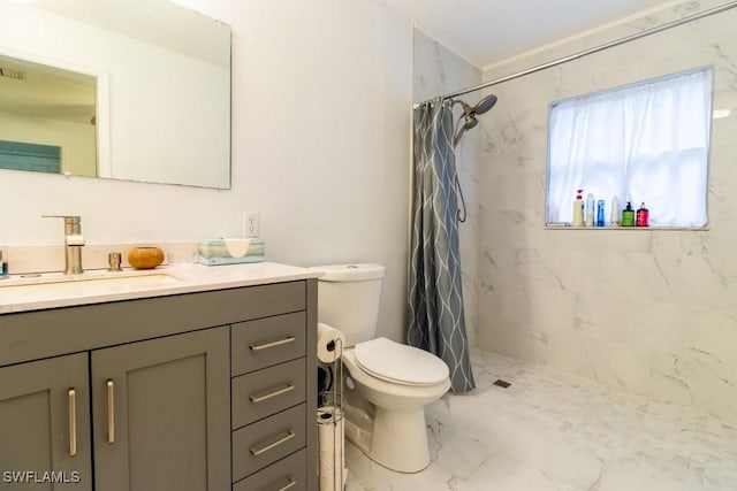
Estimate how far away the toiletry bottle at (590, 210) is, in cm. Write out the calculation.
Edges: (590, 193), (589, 226)
Real span ≈ 22.4 cm
Apparent span = √((590 − 589)² + (226 − 193)²) = 33 px
Focal length ≈ 340 px
Distance from the camera = focal length × real span ÷ apparent span = 340 × 22.4 ÷ 33 = 230.8 cm
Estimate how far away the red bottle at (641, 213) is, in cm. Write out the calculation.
Edges: (642, 202), (642, 227)
Real span ≈ 15.2 cm
Apparent span = 227 − 202 = 25 px
Distance from the camera = focal length × real span ÷ apparent span = 340 × 15.2 ÷ 25 = 206.7 cm
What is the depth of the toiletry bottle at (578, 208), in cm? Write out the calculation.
Edges: (578, 189), (578, 227)
Real span ≈ 25.7 cm
Apparent span = 227 − 189 = 38 px
Distance from the camera = focal length × real span ÷ apparent span = 340 × 25.7 ÷ 38 = 229.9 cm
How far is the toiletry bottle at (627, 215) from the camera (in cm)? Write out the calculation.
Edges: (628, 201), (627, 227)
Real span ≈ 15.6 cm
Apparent span = √((628 − 627)² + (227 − 201)²) = 26 px
Distance from the camera = focal length × real span ÷ apparent span = 340 × 15.6 ÷ 26 = 204.0 cm
